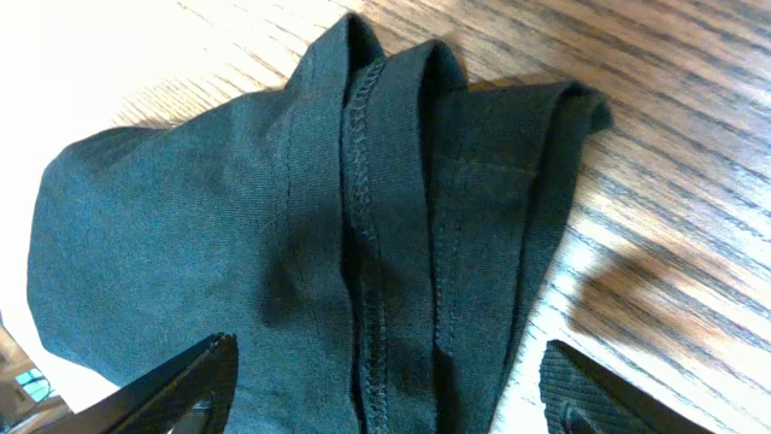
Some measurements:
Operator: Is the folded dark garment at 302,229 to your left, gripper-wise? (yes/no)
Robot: Yes
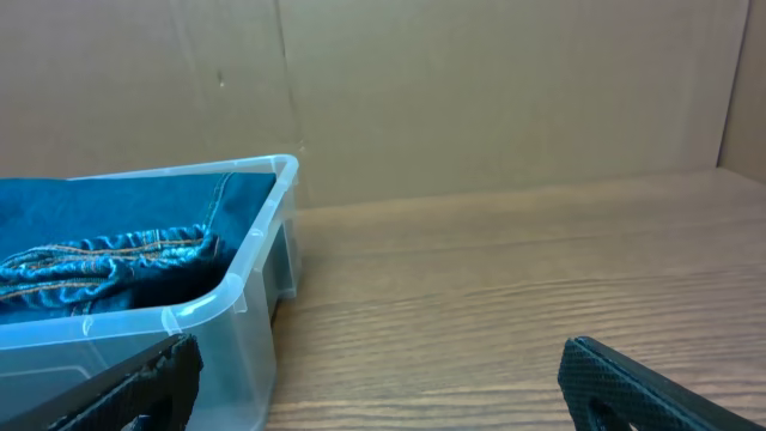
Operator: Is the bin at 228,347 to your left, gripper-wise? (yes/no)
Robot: Yes
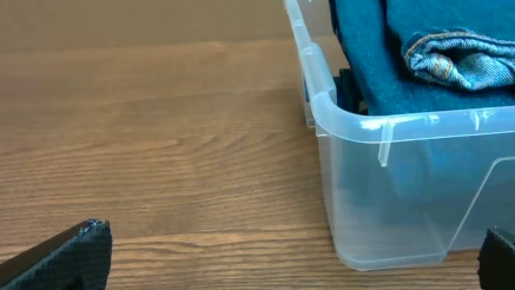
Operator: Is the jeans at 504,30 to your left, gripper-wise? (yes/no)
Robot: No
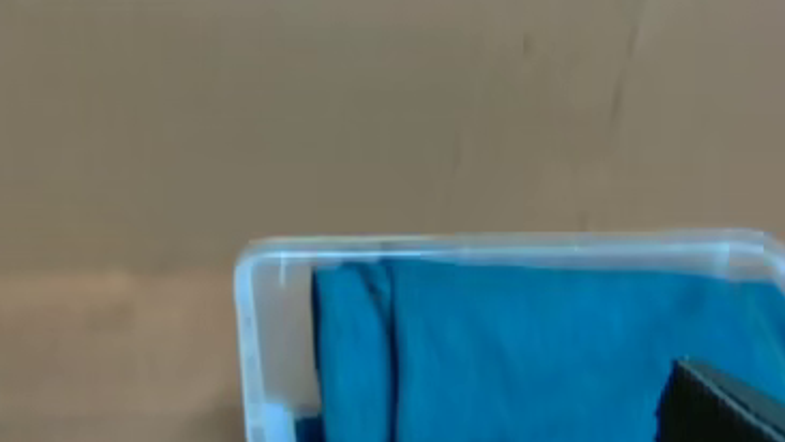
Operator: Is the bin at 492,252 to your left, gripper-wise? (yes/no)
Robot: No
